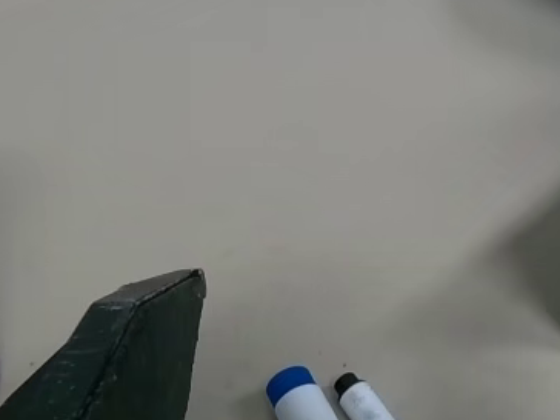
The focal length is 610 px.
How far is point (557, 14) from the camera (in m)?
0.295
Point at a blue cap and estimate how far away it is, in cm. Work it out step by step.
Pixel: (296, 376)
Edges: (266, 394), (307, 371)
Apparent size = √((307 - 266)² + (394 - 371)²) = 47 px
True size ≈ 1.2 cm
Distance from the camera = focal length × true size / apparent size = 610 × 1.2 / 47 = 15.6 cm
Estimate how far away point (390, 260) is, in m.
0.189
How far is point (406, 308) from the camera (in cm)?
17.5
